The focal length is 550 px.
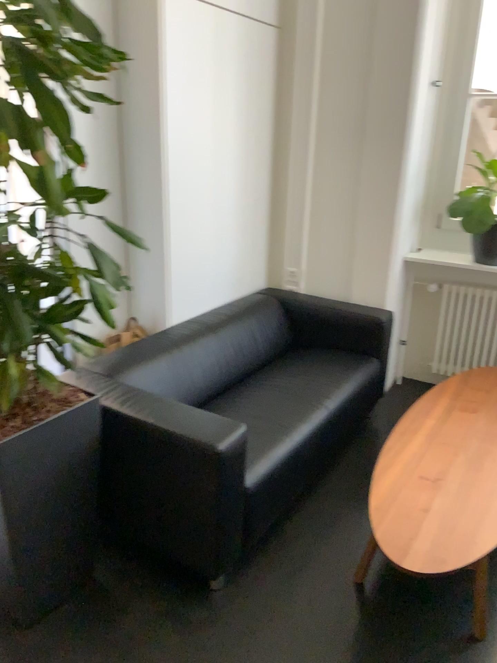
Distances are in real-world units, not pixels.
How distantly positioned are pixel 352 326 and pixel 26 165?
2.20 metres

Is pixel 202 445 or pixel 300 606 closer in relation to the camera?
pixel 202 445

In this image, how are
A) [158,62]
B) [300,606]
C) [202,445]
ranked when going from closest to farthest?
[202,445]
[300,606]
[158,62]

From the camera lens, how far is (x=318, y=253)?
3.43 m

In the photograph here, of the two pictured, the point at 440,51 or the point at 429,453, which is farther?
the point at 440,51

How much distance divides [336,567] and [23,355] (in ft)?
4.60

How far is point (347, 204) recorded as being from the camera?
3.25 m

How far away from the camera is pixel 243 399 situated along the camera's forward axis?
2.58m

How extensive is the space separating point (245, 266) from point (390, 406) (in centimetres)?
124

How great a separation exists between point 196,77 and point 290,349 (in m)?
1.56

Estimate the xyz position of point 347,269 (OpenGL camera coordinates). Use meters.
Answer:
(0.60, 0.33, -3.36)

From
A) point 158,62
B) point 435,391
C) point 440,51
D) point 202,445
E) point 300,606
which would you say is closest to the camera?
point 202,445

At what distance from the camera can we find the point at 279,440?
7.32 feet

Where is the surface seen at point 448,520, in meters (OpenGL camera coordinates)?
(0.65, -0.64, -1.80)

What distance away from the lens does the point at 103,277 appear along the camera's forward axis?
1.78 meters

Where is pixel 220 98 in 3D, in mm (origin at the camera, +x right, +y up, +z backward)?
(-143, 1175, -2881)

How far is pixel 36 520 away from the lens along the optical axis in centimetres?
175

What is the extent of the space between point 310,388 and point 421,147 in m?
1.74

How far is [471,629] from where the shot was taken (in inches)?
72.6

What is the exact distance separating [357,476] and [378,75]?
211 cm

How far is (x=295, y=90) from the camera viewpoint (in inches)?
125

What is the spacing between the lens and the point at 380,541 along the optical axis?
1721 mm

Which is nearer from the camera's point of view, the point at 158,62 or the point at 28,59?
the point at 28,59
